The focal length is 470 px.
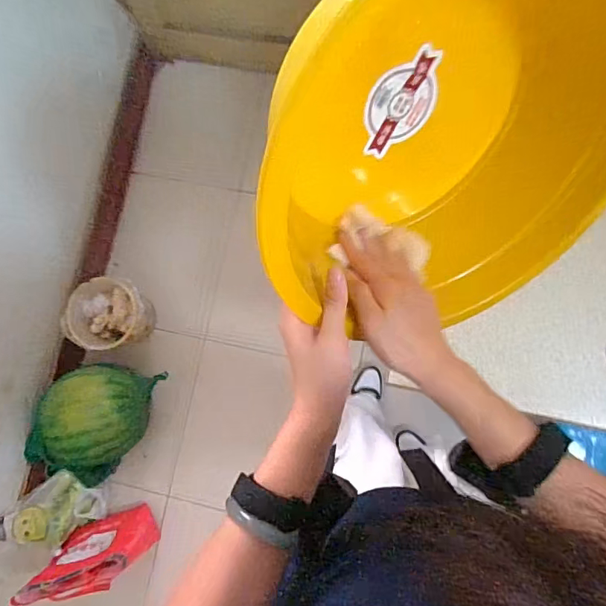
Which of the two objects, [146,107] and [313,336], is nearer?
[313,336]

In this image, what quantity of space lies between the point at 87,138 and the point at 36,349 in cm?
60.7

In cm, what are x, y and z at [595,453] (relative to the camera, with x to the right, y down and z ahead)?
(57.2, 29.5, 91.9)

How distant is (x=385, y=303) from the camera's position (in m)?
0.408

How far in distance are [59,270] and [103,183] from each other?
29.1cm

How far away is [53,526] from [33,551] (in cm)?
7.9

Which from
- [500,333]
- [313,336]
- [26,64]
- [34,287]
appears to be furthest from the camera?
[34,287]

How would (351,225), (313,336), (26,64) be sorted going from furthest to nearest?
1. (26,64)
2. (351,225)
3. (313,336)

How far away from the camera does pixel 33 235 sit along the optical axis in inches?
48.98

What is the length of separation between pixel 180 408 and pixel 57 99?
913 mm

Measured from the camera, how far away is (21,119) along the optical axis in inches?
45.61

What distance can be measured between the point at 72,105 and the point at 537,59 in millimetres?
1220

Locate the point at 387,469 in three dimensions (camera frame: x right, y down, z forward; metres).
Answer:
(0.111, 0.218, 0.613)

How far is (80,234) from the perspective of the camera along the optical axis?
1.373 metres

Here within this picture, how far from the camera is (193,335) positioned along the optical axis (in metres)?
1.437

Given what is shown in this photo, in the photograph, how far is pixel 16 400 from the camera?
1246 millimetres

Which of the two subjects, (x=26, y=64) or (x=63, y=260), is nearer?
(x=26, y=64)

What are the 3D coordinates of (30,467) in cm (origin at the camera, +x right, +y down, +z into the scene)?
(-75.9, 45.7, 130.5)

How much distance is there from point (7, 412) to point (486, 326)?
1.207m

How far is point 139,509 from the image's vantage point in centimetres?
134.7

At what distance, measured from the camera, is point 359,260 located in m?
0.469

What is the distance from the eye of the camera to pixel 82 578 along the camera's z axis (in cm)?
115.9

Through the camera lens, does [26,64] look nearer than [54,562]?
Yes
